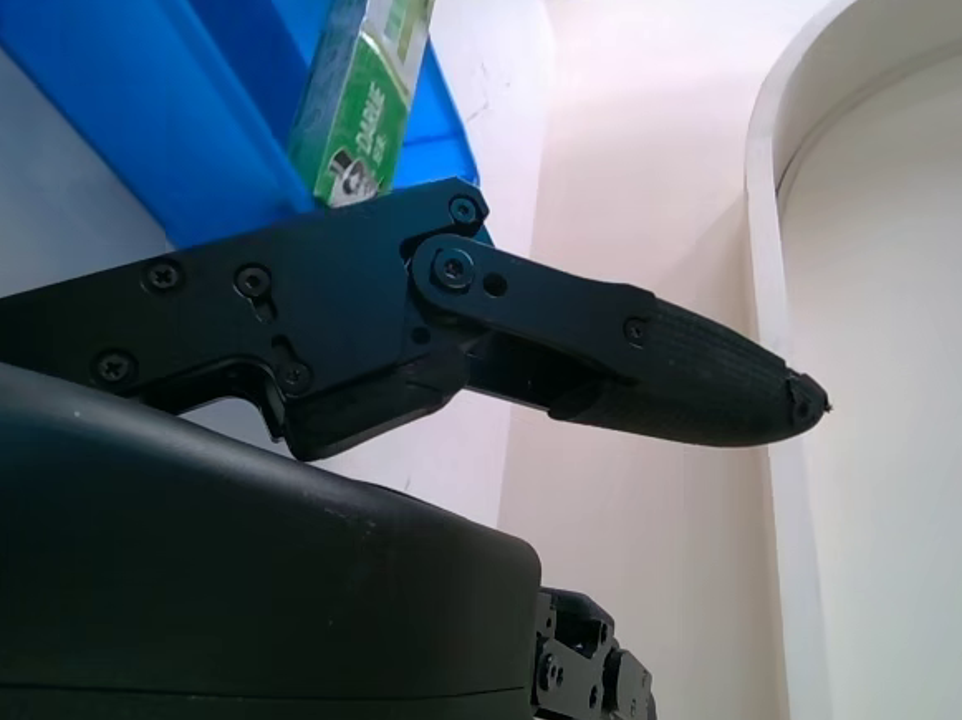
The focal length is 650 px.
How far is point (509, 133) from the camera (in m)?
0.67
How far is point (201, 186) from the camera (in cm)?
22.7
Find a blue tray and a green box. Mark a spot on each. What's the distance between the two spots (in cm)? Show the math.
Blue tray: at (154, 115), depth: about 20.5 cm
Green box: at (360, 96), depth: about 24.3 cm
Offset in the image plane: about 6.2 cm
Depth offset = 24.3 - 20.5 = 3.8 cm
Straight-line distance = sqrt(offset in the image plane^2 + depth offset^2) = sqrt(6.2^2 + 3.8^2) = 7.3 cm
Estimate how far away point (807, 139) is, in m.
0.90
